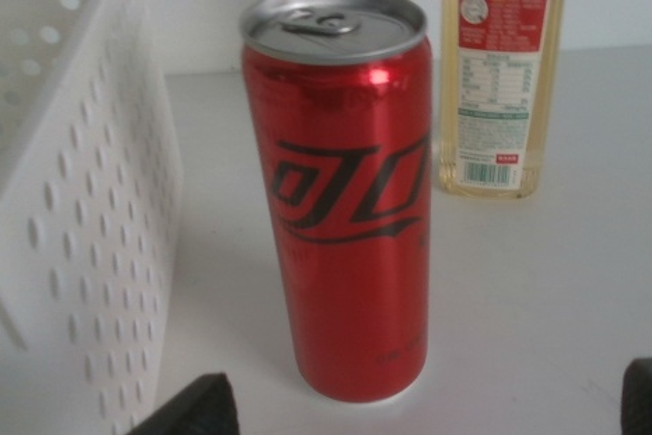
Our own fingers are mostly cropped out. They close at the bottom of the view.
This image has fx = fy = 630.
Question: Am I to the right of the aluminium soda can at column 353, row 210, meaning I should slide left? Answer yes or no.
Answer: Yes.

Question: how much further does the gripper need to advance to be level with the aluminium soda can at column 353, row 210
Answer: 0.081m.

